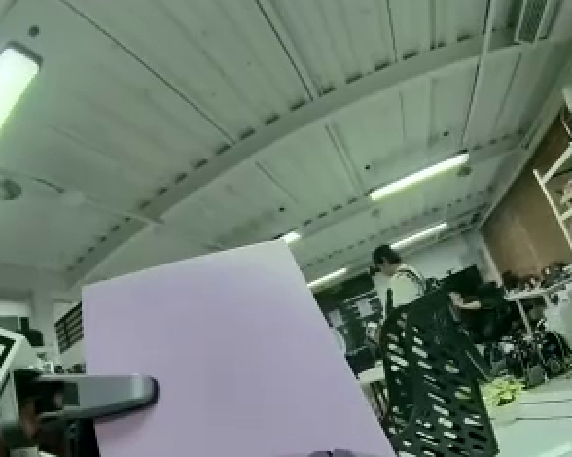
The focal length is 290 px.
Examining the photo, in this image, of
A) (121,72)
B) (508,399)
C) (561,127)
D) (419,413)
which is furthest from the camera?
(561,127)

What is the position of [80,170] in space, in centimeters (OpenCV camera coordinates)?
(-169.5, -55.3, 232.3)

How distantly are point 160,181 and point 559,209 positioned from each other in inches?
160.77

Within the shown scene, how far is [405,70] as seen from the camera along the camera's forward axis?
2275mm

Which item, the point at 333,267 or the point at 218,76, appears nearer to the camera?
the point at 218,76

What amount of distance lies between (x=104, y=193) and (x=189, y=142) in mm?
948

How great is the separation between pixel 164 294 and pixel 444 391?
43.1cm

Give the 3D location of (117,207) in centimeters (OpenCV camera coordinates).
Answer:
(-157.7, -25.6, 271.3)

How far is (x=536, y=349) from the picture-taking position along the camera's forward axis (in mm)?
2082

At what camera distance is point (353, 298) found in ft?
16.717

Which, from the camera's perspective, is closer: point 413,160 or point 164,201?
point 164,201

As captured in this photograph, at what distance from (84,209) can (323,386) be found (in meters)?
3.200

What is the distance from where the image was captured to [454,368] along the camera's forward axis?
0.393 meters

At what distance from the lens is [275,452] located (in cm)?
19.5

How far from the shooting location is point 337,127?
293.8 centimetres

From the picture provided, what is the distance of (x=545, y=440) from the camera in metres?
0.287

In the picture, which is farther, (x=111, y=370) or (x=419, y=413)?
(x=419, y=413)

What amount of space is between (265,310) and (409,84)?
2588mm

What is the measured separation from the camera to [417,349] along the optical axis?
1.361ft

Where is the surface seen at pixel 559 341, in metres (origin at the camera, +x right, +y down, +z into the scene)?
(2.710, 0.964, 2.024)

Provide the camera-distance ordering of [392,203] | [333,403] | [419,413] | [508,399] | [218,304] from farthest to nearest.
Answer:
[392,203] > [508,399] > [419,413] > [218,304] > [333,403]

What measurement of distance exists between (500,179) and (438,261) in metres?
1.939

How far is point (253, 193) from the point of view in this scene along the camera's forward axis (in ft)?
11.587
